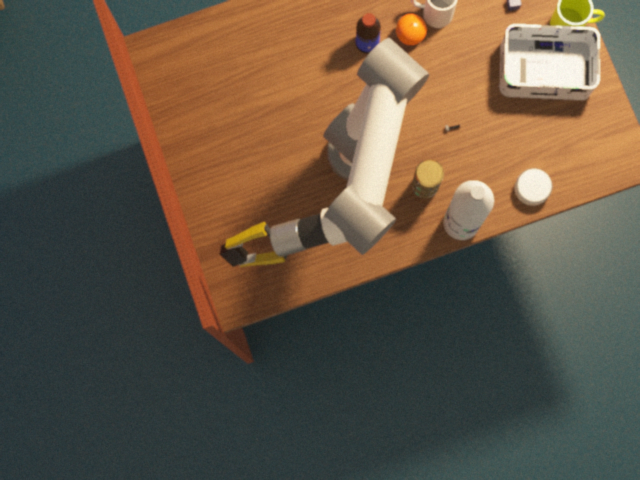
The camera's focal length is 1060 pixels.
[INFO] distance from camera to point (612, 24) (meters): 3.50
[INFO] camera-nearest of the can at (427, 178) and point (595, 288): can at (427, 178)
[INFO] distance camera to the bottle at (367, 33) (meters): 2.51
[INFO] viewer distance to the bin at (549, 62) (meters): 2.60
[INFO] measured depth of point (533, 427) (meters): 3.27
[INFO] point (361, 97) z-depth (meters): 2.30
